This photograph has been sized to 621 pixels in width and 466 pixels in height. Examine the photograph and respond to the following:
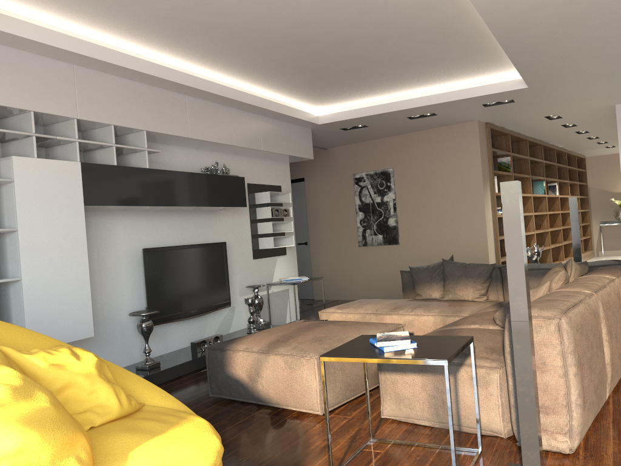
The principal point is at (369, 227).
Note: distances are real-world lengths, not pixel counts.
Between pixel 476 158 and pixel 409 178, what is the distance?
1095 millimetres

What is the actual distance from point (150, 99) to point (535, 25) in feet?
10.4

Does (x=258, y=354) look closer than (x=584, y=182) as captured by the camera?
Yes

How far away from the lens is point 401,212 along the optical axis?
26.5ft

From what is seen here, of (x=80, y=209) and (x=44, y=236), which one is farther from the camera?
(x=80, y=209)

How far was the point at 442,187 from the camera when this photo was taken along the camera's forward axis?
25.2 feet

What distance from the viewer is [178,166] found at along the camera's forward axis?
5326mm

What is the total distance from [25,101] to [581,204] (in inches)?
476

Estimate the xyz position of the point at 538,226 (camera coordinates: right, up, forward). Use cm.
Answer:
(316, 3, 999)

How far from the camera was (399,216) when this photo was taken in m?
8.09

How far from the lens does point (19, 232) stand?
3.47 m

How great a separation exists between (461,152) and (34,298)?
5510mm

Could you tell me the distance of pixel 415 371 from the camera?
294cm

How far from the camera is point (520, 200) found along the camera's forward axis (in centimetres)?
223

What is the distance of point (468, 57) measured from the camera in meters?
5.14

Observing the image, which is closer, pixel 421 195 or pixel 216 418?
pixel 216 418

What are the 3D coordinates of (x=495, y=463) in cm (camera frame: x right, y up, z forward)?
(58, -108, 245)

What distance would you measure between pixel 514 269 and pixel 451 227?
5.45 m

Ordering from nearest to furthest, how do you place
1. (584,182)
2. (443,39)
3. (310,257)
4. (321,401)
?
(321,401) < (443,39) < (310,257) < (584,182)

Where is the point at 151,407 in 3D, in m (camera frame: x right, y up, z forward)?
(-0.96, -0.79, 2.35)

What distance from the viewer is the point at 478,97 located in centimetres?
602

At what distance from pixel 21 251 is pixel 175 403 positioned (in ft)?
5.96

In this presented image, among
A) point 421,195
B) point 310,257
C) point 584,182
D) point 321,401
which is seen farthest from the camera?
point 584,182
